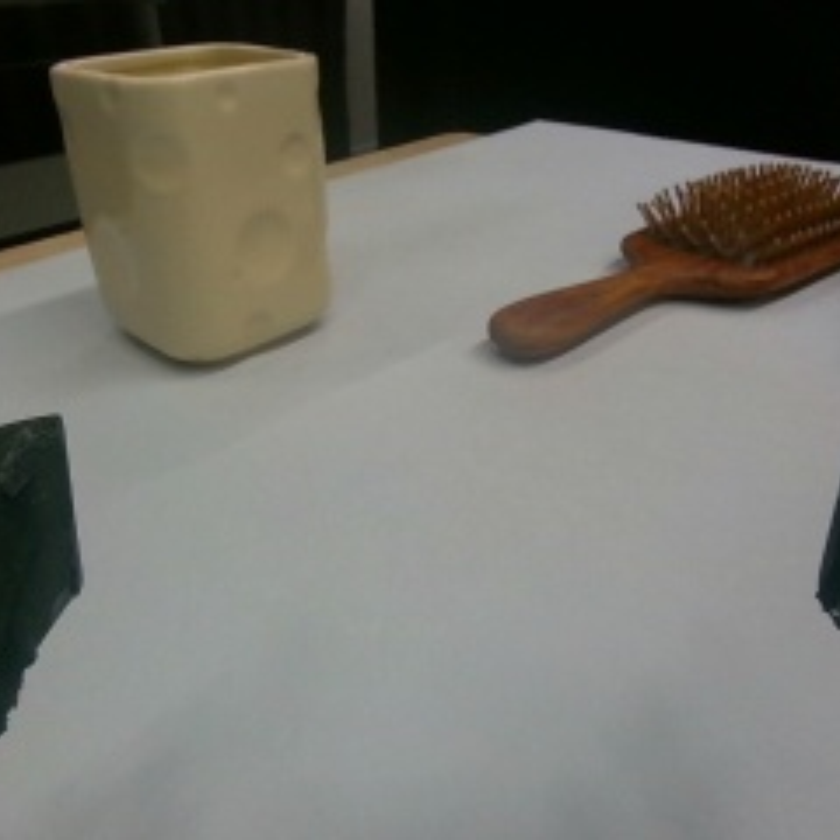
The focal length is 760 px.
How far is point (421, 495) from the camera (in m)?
0.239
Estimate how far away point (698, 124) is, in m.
1.126
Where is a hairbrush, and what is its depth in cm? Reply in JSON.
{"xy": [687, 264], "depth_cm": 35.6}
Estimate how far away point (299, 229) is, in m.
0.307
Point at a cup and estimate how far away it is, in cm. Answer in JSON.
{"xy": [197, 194], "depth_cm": 27.0}
